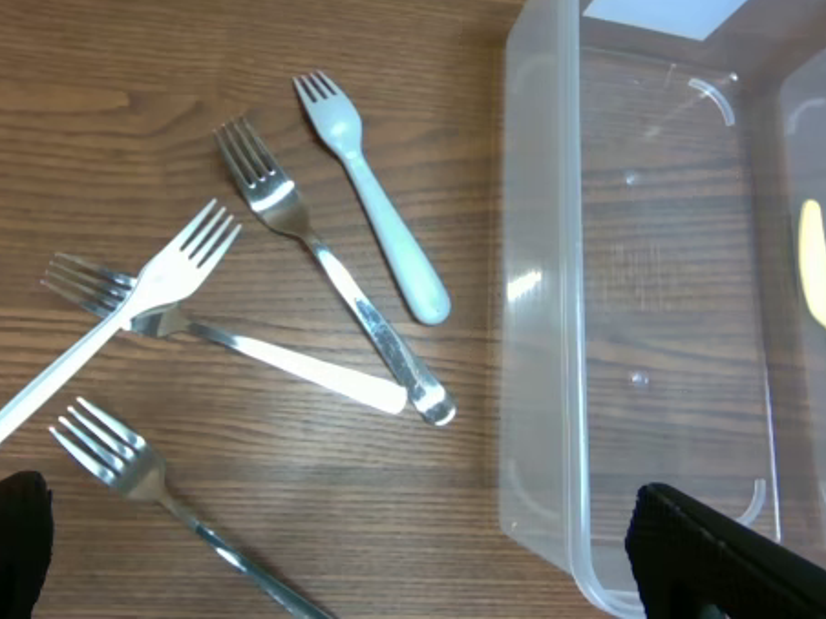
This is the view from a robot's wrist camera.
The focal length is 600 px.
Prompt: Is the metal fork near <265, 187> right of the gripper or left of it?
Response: Left

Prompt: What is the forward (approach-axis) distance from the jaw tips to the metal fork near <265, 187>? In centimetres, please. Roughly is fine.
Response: Around 24 cm

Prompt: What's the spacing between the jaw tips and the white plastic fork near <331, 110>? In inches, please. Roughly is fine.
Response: Around 11 in

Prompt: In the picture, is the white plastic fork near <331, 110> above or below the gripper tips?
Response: Above

